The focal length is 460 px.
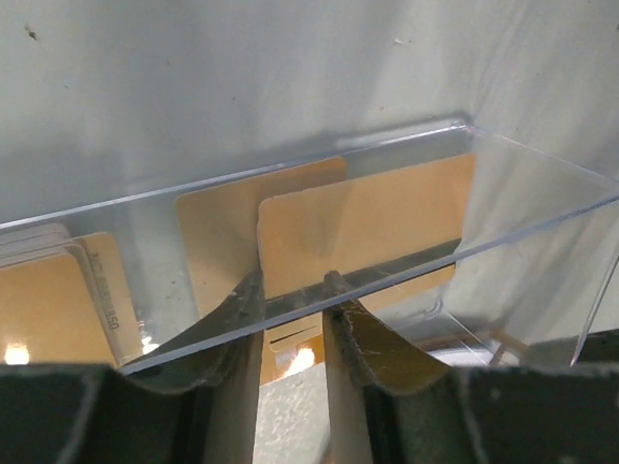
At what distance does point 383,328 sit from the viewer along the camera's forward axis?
0.10 metres

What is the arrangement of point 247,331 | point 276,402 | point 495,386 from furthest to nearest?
point 276,402 → point 247,331 → point 495,386

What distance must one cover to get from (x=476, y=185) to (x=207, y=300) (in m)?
0.11

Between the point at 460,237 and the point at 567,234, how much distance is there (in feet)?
0.27

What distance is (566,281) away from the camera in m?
0.26

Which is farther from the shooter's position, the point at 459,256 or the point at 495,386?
the point at 459,256

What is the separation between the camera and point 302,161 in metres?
0.14

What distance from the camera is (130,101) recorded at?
11.2 cm

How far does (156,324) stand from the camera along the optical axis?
5.76 inches

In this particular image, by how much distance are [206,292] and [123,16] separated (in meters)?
0.08

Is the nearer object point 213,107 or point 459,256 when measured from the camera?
point 213,107

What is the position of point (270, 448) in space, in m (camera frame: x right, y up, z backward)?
(-0.018, -0.097, -0.207)

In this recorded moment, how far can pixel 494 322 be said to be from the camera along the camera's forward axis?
0.24 meters

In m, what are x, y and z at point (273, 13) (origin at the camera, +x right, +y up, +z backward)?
(-0.009, 0.056, -0.118)

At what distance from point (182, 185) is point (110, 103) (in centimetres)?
2.9

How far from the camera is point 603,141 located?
0.21 metres

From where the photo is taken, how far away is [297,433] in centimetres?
21.1

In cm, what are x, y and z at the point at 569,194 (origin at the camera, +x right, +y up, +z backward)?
(11.9, 1.7, -21.5)

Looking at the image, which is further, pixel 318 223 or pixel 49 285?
pixel 318 223

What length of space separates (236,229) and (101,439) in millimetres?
106

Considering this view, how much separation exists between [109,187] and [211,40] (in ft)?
0.15

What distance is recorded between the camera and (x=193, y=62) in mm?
114

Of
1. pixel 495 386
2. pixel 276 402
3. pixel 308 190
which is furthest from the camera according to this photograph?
pixel 276 402
